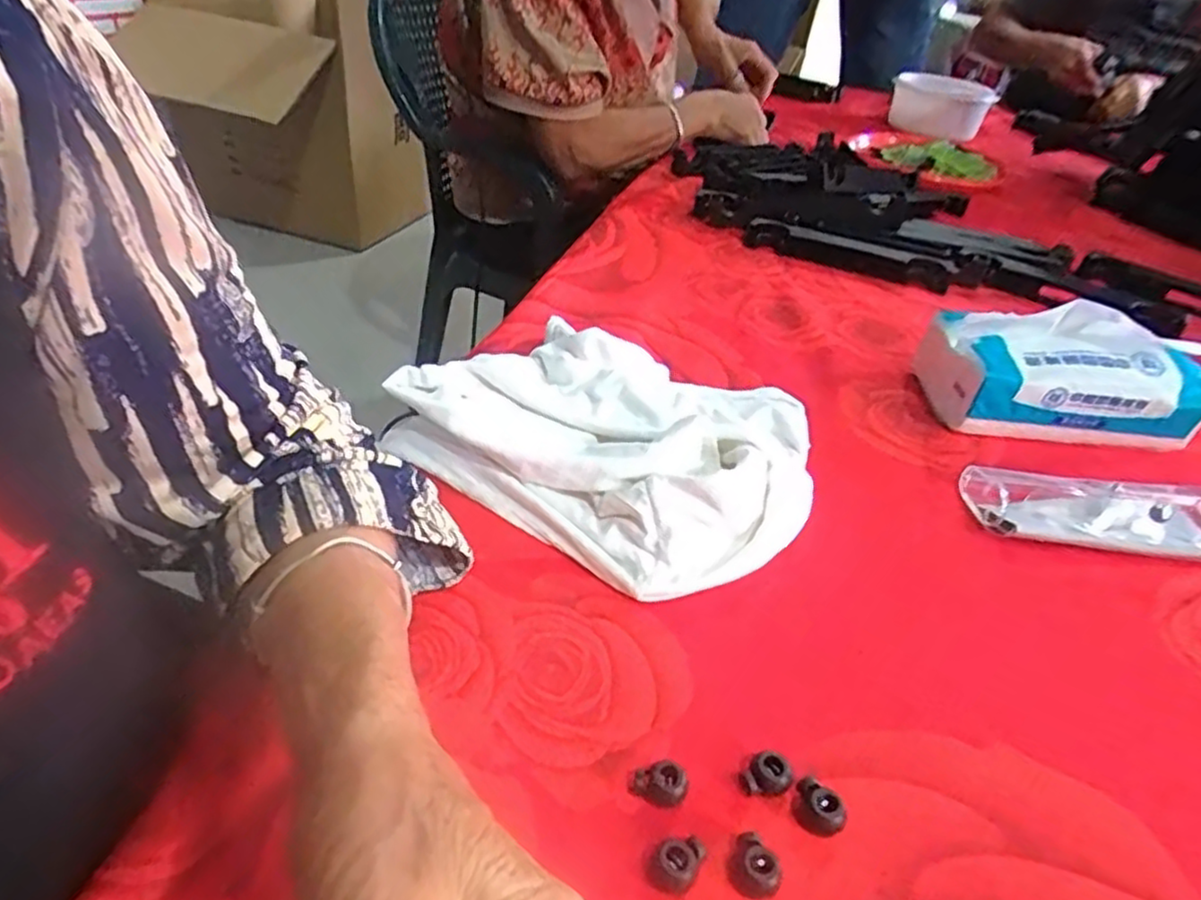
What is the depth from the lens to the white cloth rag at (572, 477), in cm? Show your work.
Edge pixels: (384, 385), (803, 529)
Real span parallel to the image plane ≈ 26.0 cm
Span in pixels = √((803 − 384)² + (529 − 385)²) = 443 px
Focal length ≈ 700 px
Distance from the camera = focal length × real span ÷ span in pixels = 700 × 26.0 ÷ 443 = 41.1 cm
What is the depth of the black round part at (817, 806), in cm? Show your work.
Edge pixels: (814, 778), (814, 834)
Real span parallel to the image plane ≈ 2.1 cm
Span in pixels = 834 − 778 = 56 px
Distance from the camera = focal length × real span ÷ span in pixels = 700 × 2.1 ÷ 56 = 26.2 cm
